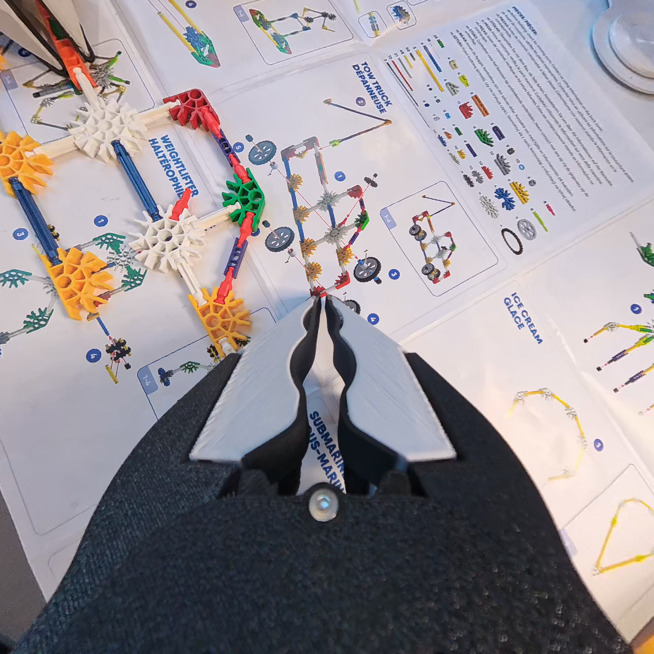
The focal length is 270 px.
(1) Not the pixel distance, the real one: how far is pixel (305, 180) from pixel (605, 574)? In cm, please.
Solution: Around 27 cm
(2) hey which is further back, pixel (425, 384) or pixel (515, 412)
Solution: Pixel (515, 412)
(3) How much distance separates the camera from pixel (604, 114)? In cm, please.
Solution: Around 21 cm
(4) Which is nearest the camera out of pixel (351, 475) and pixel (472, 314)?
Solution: Pixel (351, 475)
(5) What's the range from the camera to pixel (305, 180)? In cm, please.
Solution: Around 17 cm
